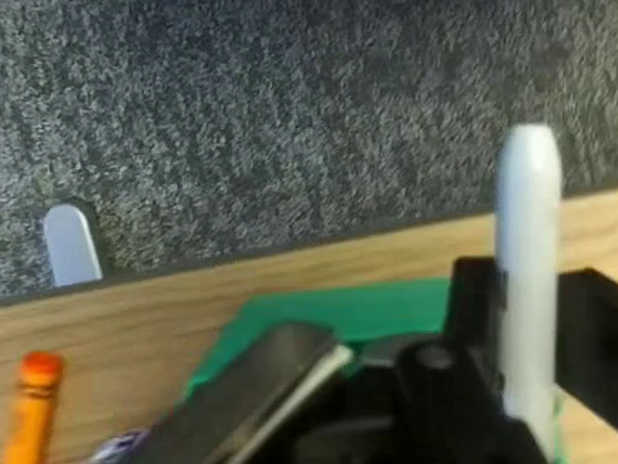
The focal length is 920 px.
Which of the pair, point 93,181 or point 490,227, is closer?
point 490,227

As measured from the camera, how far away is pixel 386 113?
1096 millimetres

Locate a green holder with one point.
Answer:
(342, 314)

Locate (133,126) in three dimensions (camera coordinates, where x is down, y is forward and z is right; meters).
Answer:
(-0.130, 1.143, -0.213)

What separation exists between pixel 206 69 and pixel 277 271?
0.787 metres

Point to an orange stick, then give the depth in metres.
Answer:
(23, 455), 0.384 metres

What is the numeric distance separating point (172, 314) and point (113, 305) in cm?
2.4

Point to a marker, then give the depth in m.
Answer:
(528, 255), 0.151 m

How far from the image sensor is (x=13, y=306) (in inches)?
15.07

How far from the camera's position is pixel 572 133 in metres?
1.071

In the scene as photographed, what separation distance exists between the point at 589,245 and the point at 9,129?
96.2 cm

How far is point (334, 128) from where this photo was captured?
110.9cm

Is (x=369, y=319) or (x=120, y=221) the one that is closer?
(x=369, y=319)

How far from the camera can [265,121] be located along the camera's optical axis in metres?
1.118

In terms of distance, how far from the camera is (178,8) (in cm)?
110.3

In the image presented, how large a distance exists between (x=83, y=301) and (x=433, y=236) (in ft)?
0.471

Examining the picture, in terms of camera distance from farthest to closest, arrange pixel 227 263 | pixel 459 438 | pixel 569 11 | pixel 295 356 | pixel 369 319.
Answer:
pixel 569 11 → pixel 227 263 → pixel 369 319 → pixel 295 356 → pixel 459 438

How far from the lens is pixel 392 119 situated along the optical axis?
1.097m

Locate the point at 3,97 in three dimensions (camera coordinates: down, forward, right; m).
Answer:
(-0.166, 1.159, -0.374)

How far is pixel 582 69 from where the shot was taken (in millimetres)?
1054
